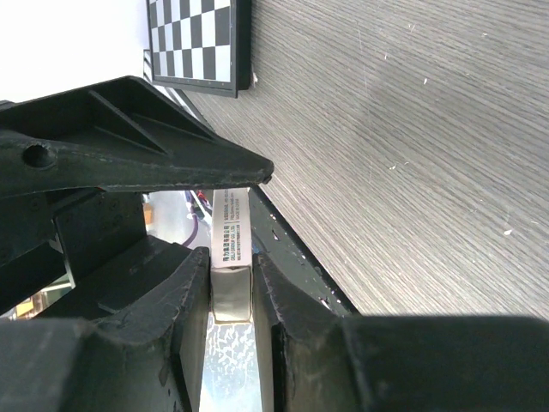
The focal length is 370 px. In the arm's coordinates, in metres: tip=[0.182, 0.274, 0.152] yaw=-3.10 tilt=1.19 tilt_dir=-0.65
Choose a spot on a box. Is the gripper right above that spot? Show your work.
Box: at (231, 225)
Spot straight below the gripper: (450, 214)
Error right in the image ~ 0.002 m
Error up in the image ~ 0.014 m (measured parallel to the ground, though from here the point appears below the landing spot)
Image right, in the arm's axes = (cos(yaw), sin(yaw)) = (cos(-3.10), sin(-3.10)) = (-0.999, -0.042)
Image up, in the arm's axes = (-sin(yaw), cos(yaw)) = (0.042, -0.999)
Move = error right * image right + error up * image up = 0.002 * (-0.999, -0.042) + 0.014 * (0.042, -0.999) = (-0.001, -0.014) m
Target = tip + move = (0.182, 0.274) + (-0.001, -0.014) = (0.181, 0.260) m
Length of the move = sqrt((-0.001)**2 + (-0.014)**2) = 0.014 m
Lined up (within 0.02 m)? 0.014 < 0.02, so yes
